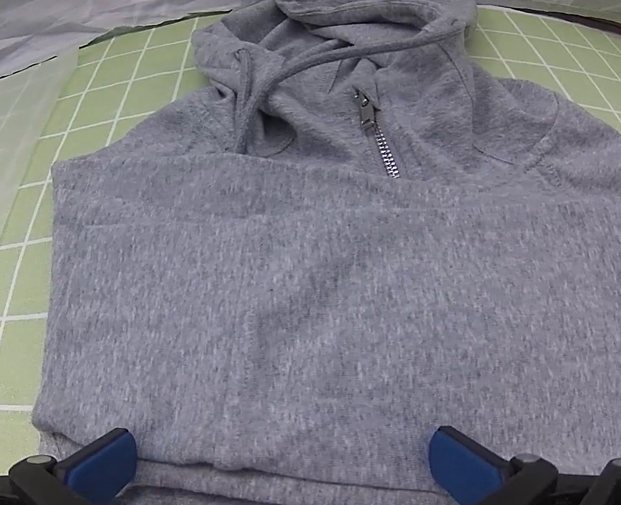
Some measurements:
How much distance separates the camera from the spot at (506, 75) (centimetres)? 27.4 cm.
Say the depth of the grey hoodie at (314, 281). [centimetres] 17.6 cm.
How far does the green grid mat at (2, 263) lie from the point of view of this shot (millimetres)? 206 mm.
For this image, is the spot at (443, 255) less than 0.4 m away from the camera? Yes.
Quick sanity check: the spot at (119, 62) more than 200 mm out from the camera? Yes.
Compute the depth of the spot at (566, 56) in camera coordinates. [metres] 0.297 m.
